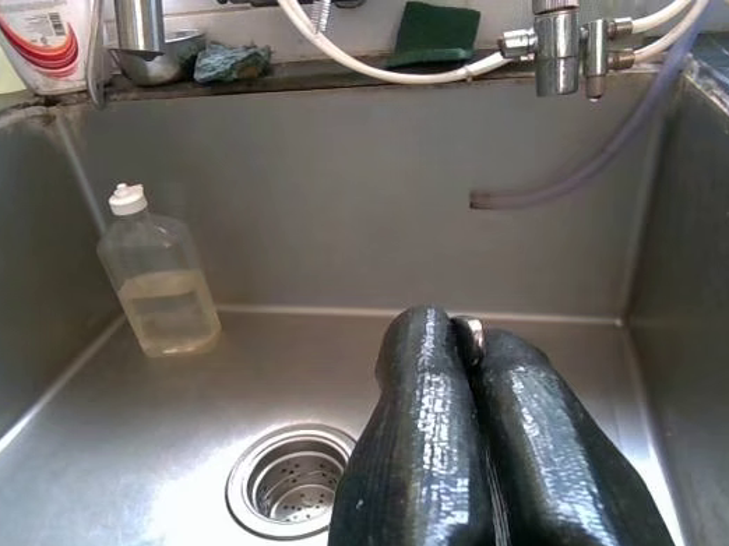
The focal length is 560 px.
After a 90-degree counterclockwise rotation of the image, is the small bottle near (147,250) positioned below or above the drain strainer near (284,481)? Below.
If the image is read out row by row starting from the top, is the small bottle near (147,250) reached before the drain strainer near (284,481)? Yes.
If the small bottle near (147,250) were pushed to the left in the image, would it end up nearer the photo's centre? No.
